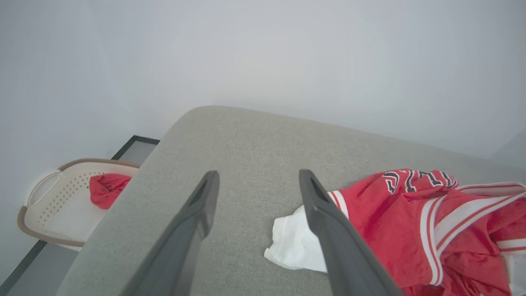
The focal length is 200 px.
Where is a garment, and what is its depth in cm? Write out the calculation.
Position in the image: (108, 184)
Edges: (92, 202), (114, 173)
Apparent size = √((114 − 92)² + (202 − 173)²) = 36 px
Actual size ≈ 9.8 cm
Distance = focal length × actual size / apparent size = 200 × 9.8 / 36 = 54.4 cm
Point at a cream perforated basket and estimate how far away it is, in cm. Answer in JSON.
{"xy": [61, 217], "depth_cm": 53.2}
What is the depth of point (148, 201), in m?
0.302
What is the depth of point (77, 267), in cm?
24.0
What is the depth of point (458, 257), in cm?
23.6
